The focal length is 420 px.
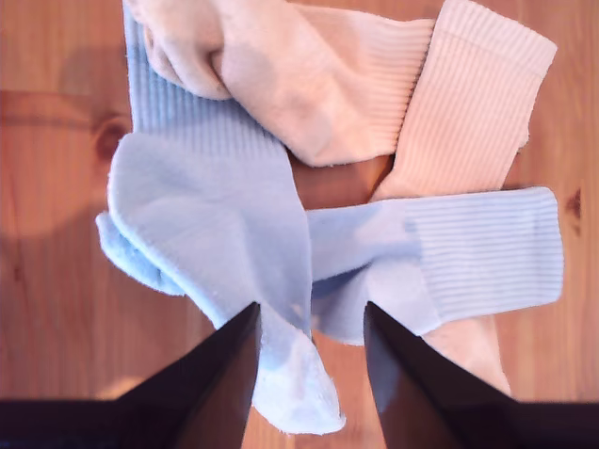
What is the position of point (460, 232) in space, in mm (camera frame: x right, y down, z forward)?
(84, 4, 222)

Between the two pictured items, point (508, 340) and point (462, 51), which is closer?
point (462, 51)

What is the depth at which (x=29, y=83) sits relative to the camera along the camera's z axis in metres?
0.183

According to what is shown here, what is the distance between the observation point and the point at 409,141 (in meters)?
0.219

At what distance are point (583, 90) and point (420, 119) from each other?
129 millimetres

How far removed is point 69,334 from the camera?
0.189 meters

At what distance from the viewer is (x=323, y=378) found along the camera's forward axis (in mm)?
182

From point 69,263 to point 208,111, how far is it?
90 mm

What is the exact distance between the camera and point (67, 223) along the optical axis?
0.188m

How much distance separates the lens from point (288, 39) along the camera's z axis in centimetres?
19.0

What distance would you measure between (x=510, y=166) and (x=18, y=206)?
0.254 m

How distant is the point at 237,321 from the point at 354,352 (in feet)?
0.419

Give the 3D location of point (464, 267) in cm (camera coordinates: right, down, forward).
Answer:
(8.4, 2.2, 21.7)

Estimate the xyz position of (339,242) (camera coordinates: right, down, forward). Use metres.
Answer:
(0.019, 0.009, 0.203)

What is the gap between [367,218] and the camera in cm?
21.0

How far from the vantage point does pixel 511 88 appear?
0.221 m

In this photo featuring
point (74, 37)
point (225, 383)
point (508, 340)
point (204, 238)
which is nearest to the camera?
point (225, 383)

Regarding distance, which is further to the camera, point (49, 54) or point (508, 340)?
point (508, 340)

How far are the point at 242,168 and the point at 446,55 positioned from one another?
0.116 metres

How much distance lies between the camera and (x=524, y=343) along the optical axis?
25.6cm

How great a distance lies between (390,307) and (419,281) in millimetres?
21

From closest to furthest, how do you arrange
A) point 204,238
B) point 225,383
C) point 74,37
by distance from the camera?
point 225,383 → point 204,238 → point 74,37
